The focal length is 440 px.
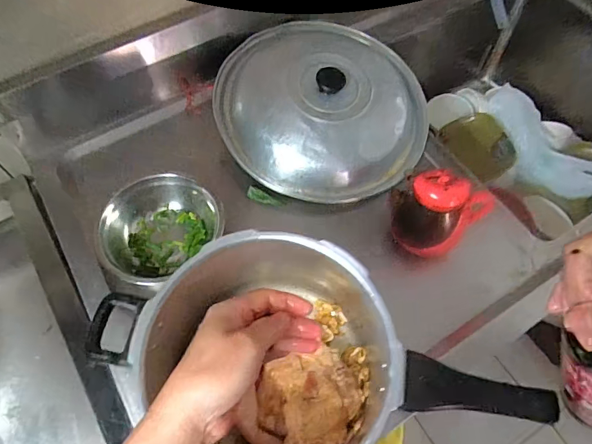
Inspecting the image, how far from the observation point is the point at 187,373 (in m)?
0.28

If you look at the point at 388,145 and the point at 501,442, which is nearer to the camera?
the point at 388,145

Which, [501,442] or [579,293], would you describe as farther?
[501,442]

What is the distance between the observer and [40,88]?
65.0 centimetres

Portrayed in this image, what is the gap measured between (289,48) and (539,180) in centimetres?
61.8

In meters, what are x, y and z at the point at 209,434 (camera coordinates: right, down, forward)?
(-0.056, 0.139, 0.285)

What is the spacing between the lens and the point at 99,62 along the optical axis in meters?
0.69

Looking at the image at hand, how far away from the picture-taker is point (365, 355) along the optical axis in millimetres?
515

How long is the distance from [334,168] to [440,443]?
3.327ft

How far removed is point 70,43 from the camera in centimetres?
65.0

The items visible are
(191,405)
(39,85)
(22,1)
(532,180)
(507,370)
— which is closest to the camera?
(191,405)

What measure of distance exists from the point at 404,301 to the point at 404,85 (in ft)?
1.15

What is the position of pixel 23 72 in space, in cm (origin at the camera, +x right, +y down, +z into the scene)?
(-39.7, -21.8, 63.5)

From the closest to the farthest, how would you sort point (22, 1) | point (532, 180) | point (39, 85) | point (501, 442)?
point (22, 1)
point (39, 85)
point (532, 180)
point (501, 442)

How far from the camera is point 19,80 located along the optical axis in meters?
0.63

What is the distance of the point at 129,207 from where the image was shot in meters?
0.61

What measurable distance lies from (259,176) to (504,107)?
67.9 centimetres

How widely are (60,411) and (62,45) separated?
53.5cm

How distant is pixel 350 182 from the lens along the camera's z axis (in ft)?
2.11

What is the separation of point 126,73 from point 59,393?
1.667ft

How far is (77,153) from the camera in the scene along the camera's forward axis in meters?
0.66

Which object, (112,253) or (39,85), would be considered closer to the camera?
(112,253)

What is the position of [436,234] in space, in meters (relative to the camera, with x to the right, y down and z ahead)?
(0.181, 0.016, 0.561)
